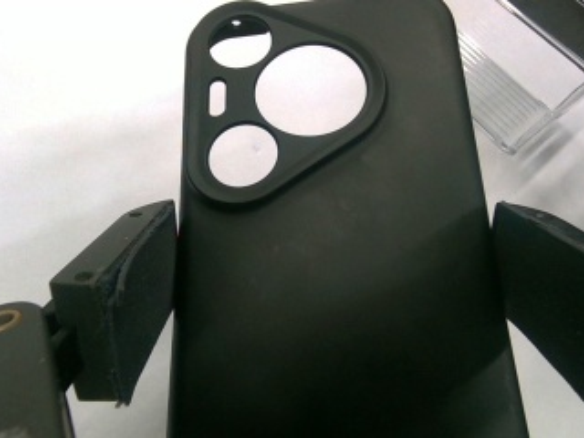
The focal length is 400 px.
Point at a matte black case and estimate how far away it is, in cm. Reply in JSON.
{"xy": [342, 342], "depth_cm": 8.4}
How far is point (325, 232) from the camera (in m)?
0.090
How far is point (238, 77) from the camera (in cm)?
10.2
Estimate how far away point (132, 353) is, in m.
0.072
